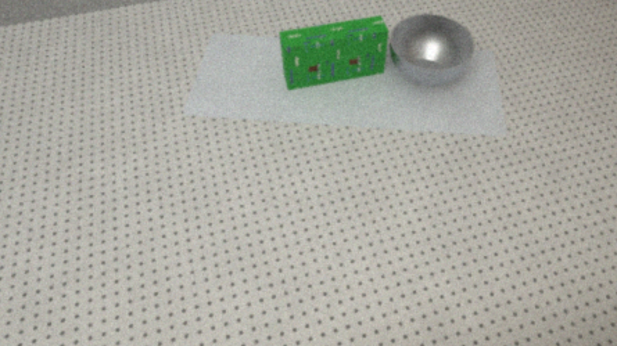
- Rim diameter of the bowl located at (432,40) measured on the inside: 136 mm
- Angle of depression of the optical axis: 56°
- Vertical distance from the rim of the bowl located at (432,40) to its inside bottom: 71 mm
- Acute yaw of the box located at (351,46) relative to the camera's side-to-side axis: 13°
